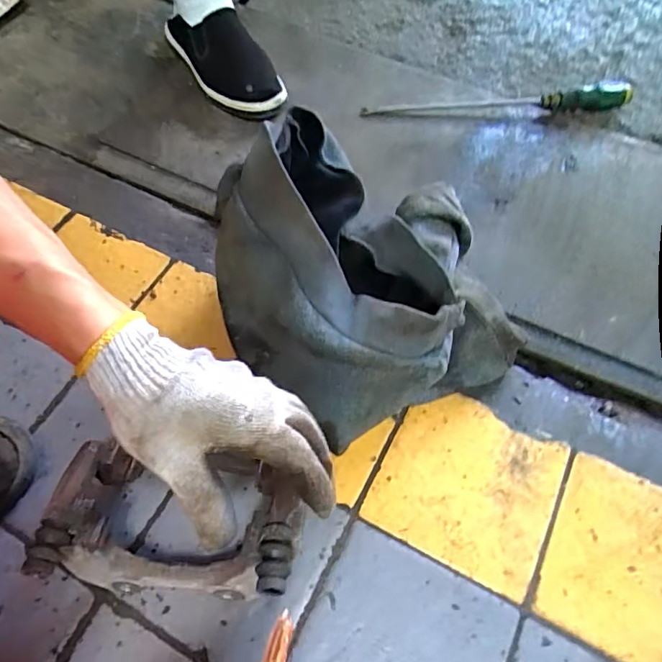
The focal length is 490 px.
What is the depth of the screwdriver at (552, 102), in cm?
70.5
